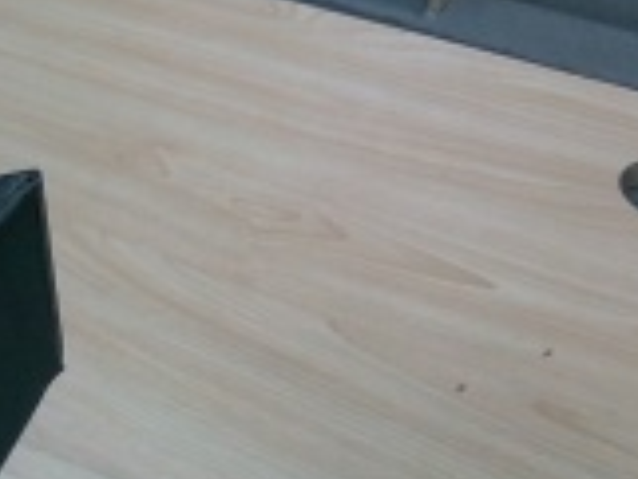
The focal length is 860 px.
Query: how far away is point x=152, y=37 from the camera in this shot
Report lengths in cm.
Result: 53.0
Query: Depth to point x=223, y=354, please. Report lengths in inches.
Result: 14.0
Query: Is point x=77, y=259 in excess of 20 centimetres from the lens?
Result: Yep.
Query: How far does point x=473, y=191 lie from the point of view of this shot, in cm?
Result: 42.8
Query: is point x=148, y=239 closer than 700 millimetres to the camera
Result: Yep.
